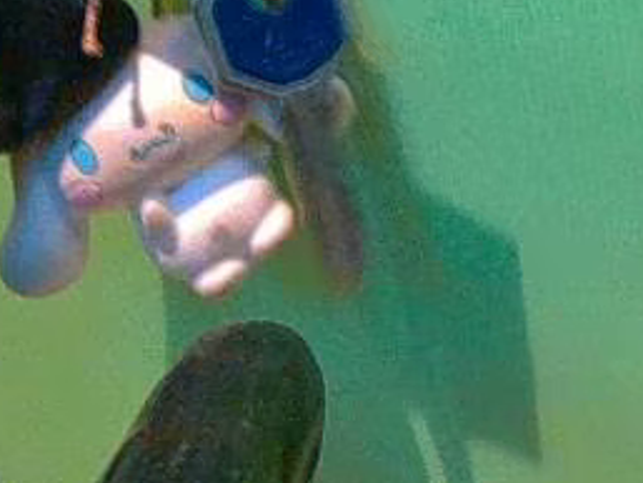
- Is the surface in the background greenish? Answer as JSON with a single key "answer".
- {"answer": "yes"}
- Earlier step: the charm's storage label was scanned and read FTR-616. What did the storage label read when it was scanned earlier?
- The storage label read FTR-616.
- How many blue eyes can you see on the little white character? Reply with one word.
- Two
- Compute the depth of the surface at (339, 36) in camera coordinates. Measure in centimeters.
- The range from the camera to the surface at (339, 36) is 13.8 cm.
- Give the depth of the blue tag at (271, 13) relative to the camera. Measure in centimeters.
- The depth of the blue tag at (271, 13) is 13.3 cm.
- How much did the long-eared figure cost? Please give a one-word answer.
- Unknown
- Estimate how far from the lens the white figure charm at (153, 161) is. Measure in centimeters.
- In camera coordinates, the white figure charm at (153, 161) has a depth of 13.4 cm.
